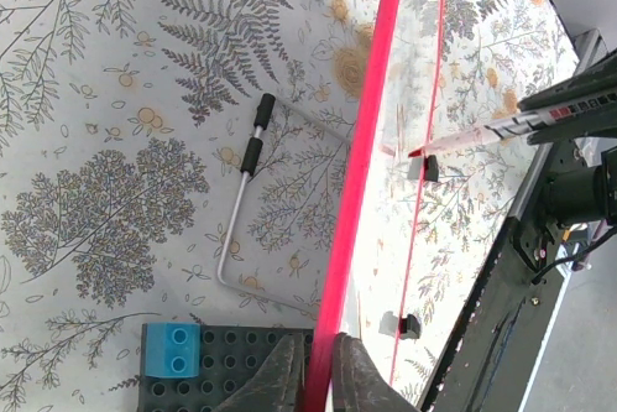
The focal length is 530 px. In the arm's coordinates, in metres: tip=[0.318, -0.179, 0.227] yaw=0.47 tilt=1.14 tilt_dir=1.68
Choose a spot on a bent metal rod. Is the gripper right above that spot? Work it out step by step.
Bent metal rod: at (238, 209)
Spot straight below the gripper: (109, 354)
Gap right in the picture ≈ 0.081 m
Gap up in the picture ≈ 0.101 m
Picture right, in the arm's axes = (cos(yaw), sin(yaw)) = (cos(0.47), sin(0.47)) = (0.892, 0.453)
Picture up, in the arm's axes = (-sin(yaw), cos(yaw)) = (-0.453, 0.892)
Move = gap right × picture right + gap up × picture up = 0.081 × (0.892, 0.453) + 0.101 × (-0.453, 0.892) = (0.026, 0.127) m
Goal = tip + move = (0.318, -0.179) + (0.026, 0.127) = (0.344, -0.052) m
Length of the move = √(0.026² + 0.127²) = 0.130 m
Lined up (within 0.02 m)? 0.130 ≥ 0.02, so no
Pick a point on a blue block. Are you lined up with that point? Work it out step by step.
Blue block: at (171, 349)
Spot straight below the gripper: (109, 354)
Gap right in the picture ≈ 0.028 m
Gap up in the picture ≈ 0.003 m
Picture right, in the arm's axes = (cos(yaw), sin(yaw)) = (cos(0.47), sin(0.47)) = (0.892, 0.453)
Picture up, in the arm's axes = (-sin(yaw), cos(yaw)) = (-0.453, 0.892)
Move = gap right × picture right + gap up × picture up = 0.028 × (0.892, 0.453) + 0.003 × (-0.453, 0.892) = (0.024, 0.015) m
Goal = tip + move = (0.318, -0.179) + (0.024, 0.015) = (0.342, -0.164) m
Length of the move = √(0.024² + 0.015²) = 0.028 m
Lined up (within 0.02 m)? 0.028 ≥ 0.02, so no
